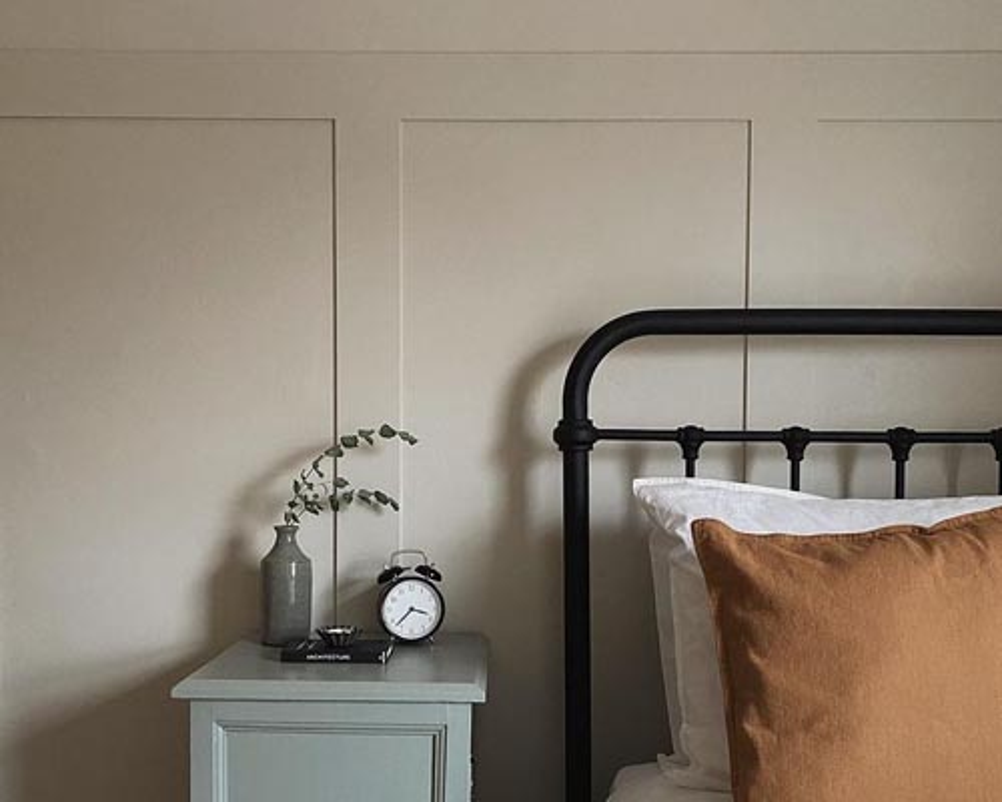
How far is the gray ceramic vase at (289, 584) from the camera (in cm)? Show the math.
Edge pixels: (286, 523), (285, 645)
Physical size: about 20.7 cm
Apparent size = sqrt((286 - 285)^2 + (645 - 523)^2) = 122 px
Focal length: about 1210 px
Distance from the camera = focal length * physical size / apparent size = 1210 * 20.7 / 122 = 205.3 cm
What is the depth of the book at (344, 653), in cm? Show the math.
Edge pixels: (280, 650), (393, 650)
Physical size: about 18.0 cm
Apparent size = 393 - 280 = 113 px
Distance from the camera = focal length * physical size / apparent size = 1210 * 18.0 / 113 = 192.7 cm
